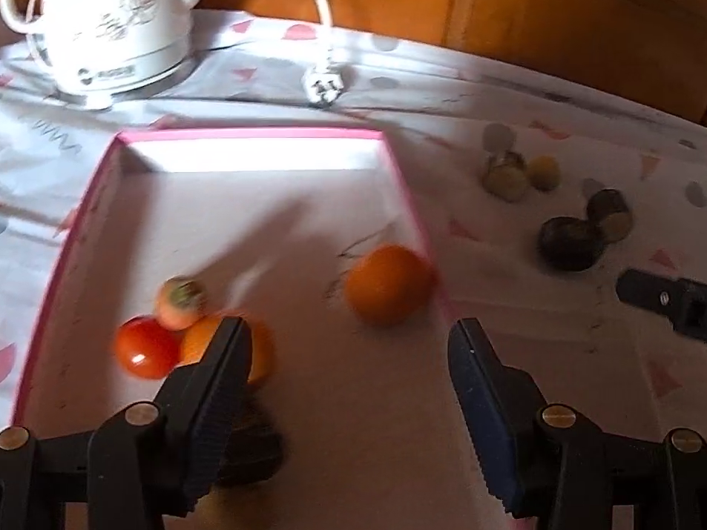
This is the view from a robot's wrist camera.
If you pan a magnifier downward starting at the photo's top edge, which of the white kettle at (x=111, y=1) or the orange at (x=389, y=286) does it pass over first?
the white kettle
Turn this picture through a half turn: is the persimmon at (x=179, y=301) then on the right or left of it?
right
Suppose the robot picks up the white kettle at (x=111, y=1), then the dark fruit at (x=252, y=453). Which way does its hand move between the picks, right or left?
right
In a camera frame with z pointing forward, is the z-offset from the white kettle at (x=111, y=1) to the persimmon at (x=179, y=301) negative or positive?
negative
